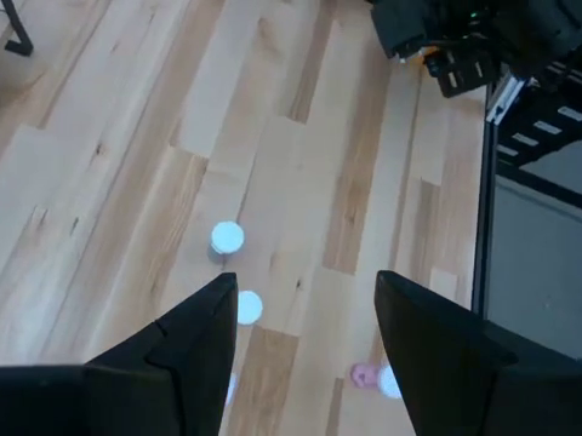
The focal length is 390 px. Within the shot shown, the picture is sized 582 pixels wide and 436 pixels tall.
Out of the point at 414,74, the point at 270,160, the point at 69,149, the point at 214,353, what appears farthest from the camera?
the point at 414,74

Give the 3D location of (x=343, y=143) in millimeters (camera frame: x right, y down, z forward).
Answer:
(59, -85, 452)

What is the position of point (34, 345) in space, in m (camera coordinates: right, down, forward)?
(-0.209, 0.104, 0.306)

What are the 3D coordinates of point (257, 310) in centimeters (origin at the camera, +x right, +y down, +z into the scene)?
(-2.7, 7.3, 30.8)

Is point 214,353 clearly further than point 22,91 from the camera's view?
No

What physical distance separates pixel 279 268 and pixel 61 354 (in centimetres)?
20.3

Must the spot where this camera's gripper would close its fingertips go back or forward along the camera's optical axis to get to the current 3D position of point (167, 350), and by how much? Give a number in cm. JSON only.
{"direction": "back", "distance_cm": 4.8}

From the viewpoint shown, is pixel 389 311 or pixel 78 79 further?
pixel 78 79

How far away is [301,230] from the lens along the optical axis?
406mm

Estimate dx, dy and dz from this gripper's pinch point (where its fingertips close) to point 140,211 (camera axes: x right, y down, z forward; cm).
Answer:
(-14.6, -2.6, 25.2)

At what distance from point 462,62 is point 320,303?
0.970 feet

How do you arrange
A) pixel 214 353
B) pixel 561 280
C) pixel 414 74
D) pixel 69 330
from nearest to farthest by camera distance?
pixel 214 353
pixel 69 330
pixel 414 74
pixel 561 280

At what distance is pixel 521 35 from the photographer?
0.332 m

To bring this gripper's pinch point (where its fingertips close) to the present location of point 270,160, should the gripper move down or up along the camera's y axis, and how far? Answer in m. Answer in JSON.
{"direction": "up", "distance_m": 0.081}

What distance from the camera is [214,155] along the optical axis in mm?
401

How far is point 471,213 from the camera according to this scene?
0.478 meters

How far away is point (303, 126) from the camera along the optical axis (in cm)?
44.3

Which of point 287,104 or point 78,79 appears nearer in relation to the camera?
point 78,79

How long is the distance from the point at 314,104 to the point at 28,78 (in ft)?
0.968

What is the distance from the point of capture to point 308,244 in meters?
0.404

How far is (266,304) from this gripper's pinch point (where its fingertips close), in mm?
272

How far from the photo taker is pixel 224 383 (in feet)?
0.289

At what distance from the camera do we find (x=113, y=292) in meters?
0.335

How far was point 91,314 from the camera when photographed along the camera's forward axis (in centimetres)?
32.5

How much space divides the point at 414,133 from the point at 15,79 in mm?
434

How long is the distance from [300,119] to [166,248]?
206 millimetres

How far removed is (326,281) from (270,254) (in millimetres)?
63
